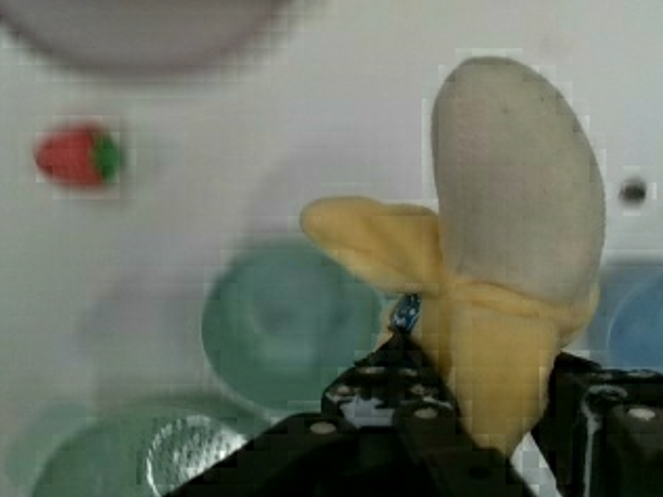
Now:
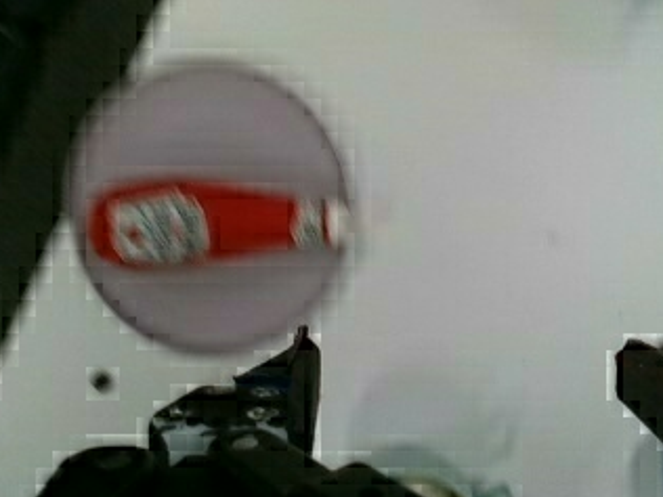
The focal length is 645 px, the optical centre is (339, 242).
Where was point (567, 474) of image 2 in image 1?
out of view
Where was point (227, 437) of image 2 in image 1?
on the gripper
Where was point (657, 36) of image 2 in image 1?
out of view
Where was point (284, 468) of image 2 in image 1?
on the gripper
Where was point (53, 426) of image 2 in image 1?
out of view
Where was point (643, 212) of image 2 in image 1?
out of view
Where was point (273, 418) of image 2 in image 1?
on the gripper
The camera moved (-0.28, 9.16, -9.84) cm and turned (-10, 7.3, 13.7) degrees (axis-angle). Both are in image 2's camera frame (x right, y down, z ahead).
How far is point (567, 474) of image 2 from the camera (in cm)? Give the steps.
Match in image 1: out of view, so can't triangulate
Depth by eye ≈ 57.8 cm
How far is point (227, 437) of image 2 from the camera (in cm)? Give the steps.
Match in image 1: it moves with the camera, so can't triangulate
Depth by eye ≈ 10.5 cm
